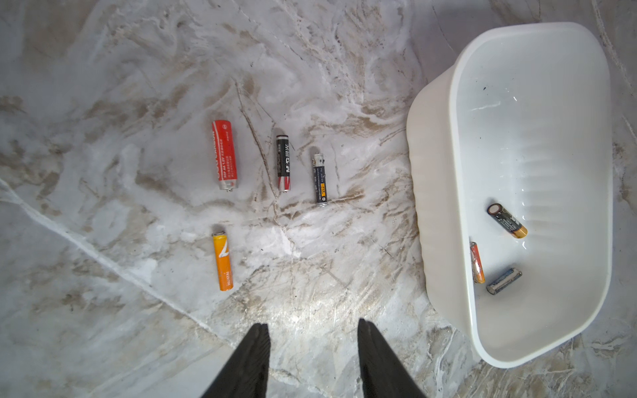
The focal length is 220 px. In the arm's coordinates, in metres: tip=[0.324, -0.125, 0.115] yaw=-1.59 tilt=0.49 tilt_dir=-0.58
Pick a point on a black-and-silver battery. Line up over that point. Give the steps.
Black-and-silver battery: pixel (317, 159)
Spot straight below the gripper: (282, 262)
Gap right in the picture: about 0.029 m
Gap up in the picture: about 0.083 m
Picture right, in the arm's axes = (cos(yaw), sin(yaw)) = (cos(-1.59), sin(-1.59)) = (-0.019, -1.000)
Picture up, in the arm's axes = (-sin(yaw), cos(yaw)) = (1.000, -0.019)
Move = gap right * picture right + gap up * picture up = 0.029 * (-0.019, -1.000) + 0.083 * (1.000, -0.019) = (0.082, -0.031) m
Goal = tip + move = (0.324, -0.125) + (0.082, -0.031) = (0.406, -0.156) m
Distance to move = sqrt(0.082^2 + (-0.031)^2) = 0.088 m
Lined up before the move (within 0.02 m)? 0.088 >= 0.02, so no
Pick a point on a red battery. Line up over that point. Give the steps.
Red battery: pixel (222, 129)
Spot straight below the gripper: (282, 262)
Gap right in the picture: about -0.044 m
Gap up in the picture: about 0.100 m
Picture right, in the arm's axes = (cos(yaw), sin(yaw)) = (cos(-1.59), sin(-1.59)) = (-0.019, -1.000)
Picture up, in the arm's axes = (-sin(yaw), cos(yaw)) = (1.000, -0.019)
Move = gap right * picture right + gap up * picture up = -0.044 * (-0.019, -1.000) + 0.100 * (1.000, -0.019) = (0.101, 0.042) m
Goal = tip + move = (0.324, -0.125) + (0.101, 0.042) = (0.425, -0.083) m
Distance to move = sqrt(0.101^2 + 0.042^2) = 0.109 m
Lined up before the move (within 0.02 m)? 0.109 >= 0.02, so no
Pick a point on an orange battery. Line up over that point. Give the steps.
Orange battery: pixel (220, 238)
Spot straight below the gripper: (282, 262)
Gap right in the picture: about -0.048 m
Gap up in the picture: about 0.024 m
Picture right, in the arm's axes = (cos(yaw), sin(yaw)) = (cos(-1.59), sin(-1.59)) = (-0.019, -1.000)
Picture up, in the arm's axes = (-sin(yaw), cos(yaw)) = (1.000, -0.019)
Move = gap right * picture right + gap up * picture up = -0.048 * (-0.019, -1.000) + 0.024 * (1.000, -0.019) = (0.025, 0.048) m
Goal = tip + move = (0.324, -0.125) + (0.025, 0.048) = (0.349, -0.077) m
Distance to move = sqrt(0.025^2 + 0.048^2) = 0.054 m
Lined up before the move (within 0.02 m)? 0.054 >= 0.02, so no
